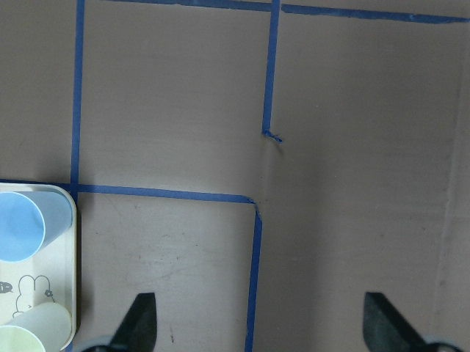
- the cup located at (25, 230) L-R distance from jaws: left by 28 cm
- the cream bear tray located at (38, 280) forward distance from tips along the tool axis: 28 cm
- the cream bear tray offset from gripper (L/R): left by 28 cm
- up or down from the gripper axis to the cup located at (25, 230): down
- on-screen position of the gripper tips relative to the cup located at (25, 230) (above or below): below
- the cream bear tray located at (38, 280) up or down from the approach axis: down
